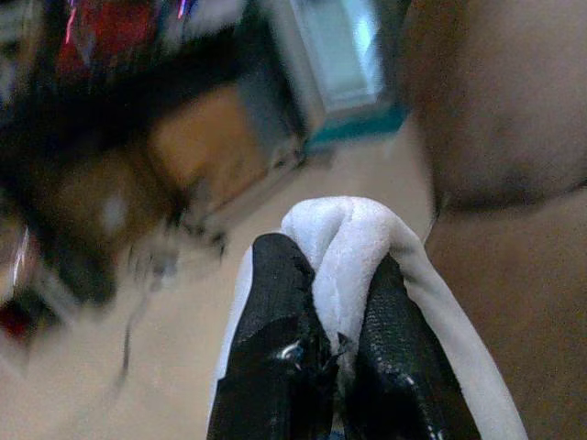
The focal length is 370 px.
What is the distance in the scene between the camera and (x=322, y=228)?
2.95 inches

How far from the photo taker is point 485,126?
0.364 meters

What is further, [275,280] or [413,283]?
[413,283]

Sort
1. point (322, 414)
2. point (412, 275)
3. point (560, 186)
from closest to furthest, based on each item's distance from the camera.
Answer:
point (322, 414), point (412, 275), point (560, 186)

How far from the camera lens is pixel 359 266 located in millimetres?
65

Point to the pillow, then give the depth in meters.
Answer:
[345,247], 0.068 meters

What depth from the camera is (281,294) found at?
0.063 metres

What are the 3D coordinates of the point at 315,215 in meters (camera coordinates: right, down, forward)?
(0.005, 0.000, 0.078)

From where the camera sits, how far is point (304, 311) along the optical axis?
0.060m

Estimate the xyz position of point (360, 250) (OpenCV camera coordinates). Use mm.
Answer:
(12, 6, 67)

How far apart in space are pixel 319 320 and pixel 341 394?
0.043 feet

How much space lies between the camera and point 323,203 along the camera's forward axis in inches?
3.17

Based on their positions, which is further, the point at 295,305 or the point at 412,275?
the point at 412,275

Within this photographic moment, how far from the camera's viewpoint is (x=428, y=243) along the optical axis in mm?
447

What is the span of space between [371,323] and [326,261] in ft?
0.043

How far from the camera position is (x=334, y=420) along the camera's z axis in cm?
6.3
